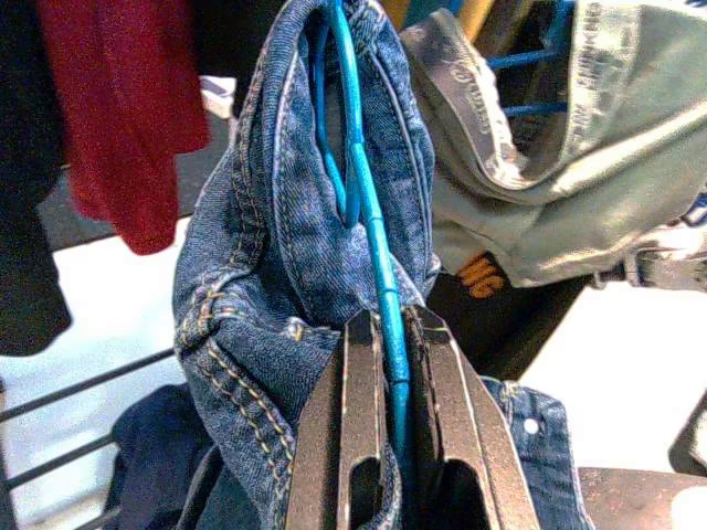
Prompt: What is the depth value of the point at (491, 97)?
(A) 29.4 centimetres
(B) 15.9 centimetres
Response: (A)

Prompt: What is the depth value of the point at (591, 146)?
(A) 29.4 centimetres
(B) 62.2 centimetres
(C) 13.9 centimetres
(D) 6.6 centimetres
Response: (A)

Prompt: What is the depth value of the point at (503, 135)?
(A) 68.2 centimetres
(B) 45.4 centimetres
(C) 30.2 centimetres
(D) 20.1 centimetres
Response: (C)

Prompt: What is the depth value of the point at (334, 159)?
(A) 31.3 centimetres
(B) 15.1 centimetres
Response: (B)

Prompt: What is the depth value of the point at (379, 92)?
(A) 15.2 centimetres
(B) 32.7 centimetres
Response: (A)

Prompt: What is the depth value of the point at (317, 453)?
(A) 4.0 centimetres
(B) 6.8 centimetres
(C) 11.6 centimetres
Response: (B)

